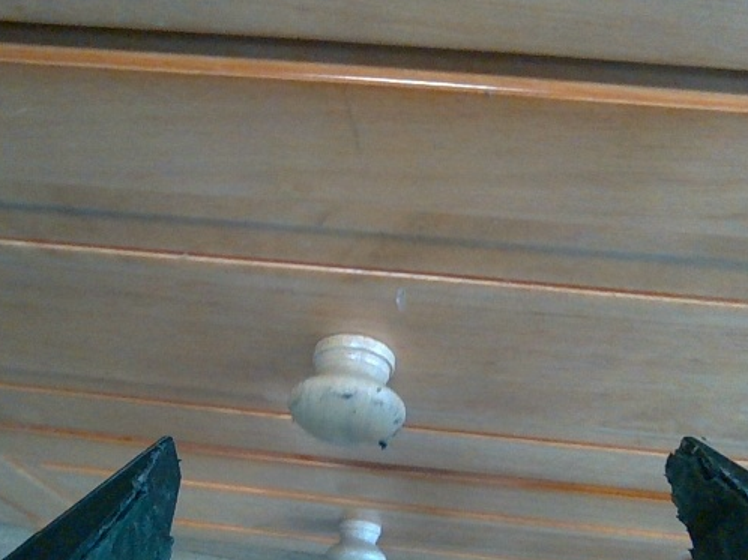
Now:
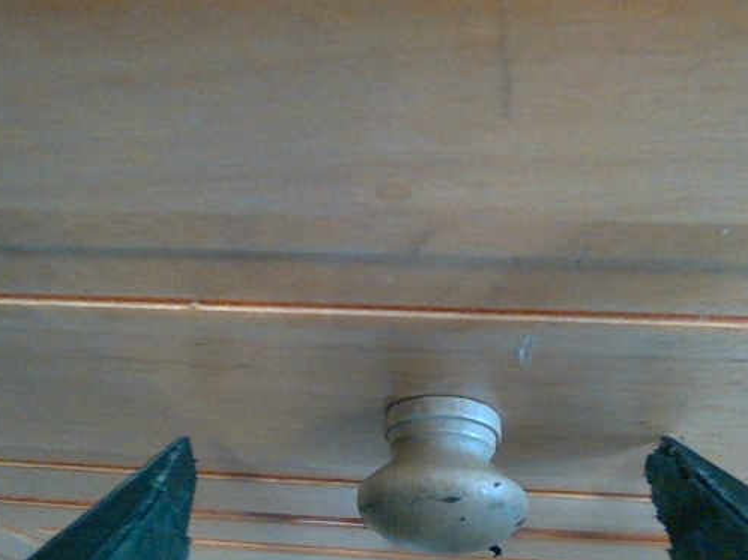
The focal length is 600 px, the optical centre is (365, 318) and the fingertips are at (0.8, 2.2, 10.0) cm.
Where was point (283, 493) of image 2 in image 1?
[245, 426]
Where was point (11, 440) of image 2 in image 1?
[39, 365]
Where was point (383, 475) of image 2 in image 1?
[305, 381]
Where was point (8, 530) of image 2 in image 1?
[13, 464]
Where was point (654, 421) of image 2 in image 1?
[502, 363]
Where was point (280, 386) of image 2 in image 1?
[241, 321]
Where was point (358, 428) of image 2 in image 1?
[296, 361]
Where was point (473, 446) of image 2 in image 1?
[370, 369]
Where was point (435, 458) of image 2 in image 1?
[341, 372]
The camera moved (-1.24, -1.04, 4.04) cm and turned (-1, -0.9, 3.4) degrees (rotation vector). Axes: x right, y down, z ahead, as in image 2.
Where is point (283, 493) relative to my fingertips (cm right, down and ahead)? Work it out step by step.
Match in image 1: (245, 426)
Lens distortion: small
Corrected for the turn = (245, 426) rotated by (1, 0.9, -3.4) degrees = (261, 422)
Parallax in y = 422 - 493 = -71 px
Pixels from centre = 422 - 318 = 104 px
Depth = (focal length * move down - pixels from centre * move ahead) / parallax = (600 * (-1.04) - 104 * 4.04) / (-71) = (-624 - 420.16) / (-71) = -1044.16 / (-71) = 14.7 cm
Right of the camera = (x - centre x) * depth / focal length = (283 - 365) * 14.7 / 600 = -2.0 cm
Down from the camera = (y - centre y) * depth / focal length = (493 - 318) * 14.7 / 600 = 4.3 cm
Offset = (right, down, depth) - fingertips = (-2.0, 4.3, 14.7) - (0.8, 2.2, 10.0) = (-2.8, 2.1, 4.7) cm
Between the fingers? no
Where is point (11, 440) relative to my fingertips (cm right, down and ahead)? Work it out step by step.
Match in image 1: (39, 365)
Lens distortion: small
Corrected for the turn = (39, 365) rotated by (1, 0.9, -3.4) degrees = (55, 373)
Parallax in y = 373 - 440 = -67 px
Pixels from centre = 373 - 318 = 55 px
Depth = (focal length * move down - pixels from centre * move ahead) / parallax = (600 * (-1.04) - 55 * 4.04) / (-67) = (-624 - 222.2) / (-67) = -846.2 / (-67) = 12.6 cm
Right of the camera = (x - centre x) * depth / focal length = (11 - 365) * 12.6 / 600 = -7.4 cm
Down from the camera = (y - centre y) * depth / focal length = (440 - 318) * 12.6 / 600 = 2.6 cm
Offset = (right, down, depth) - fingertips = (-7.4, 2.6, 12.6) - (0.8, 2.2, 10.0) = (-8.2, 0.4, 2.6) cm
Between the fingers? no
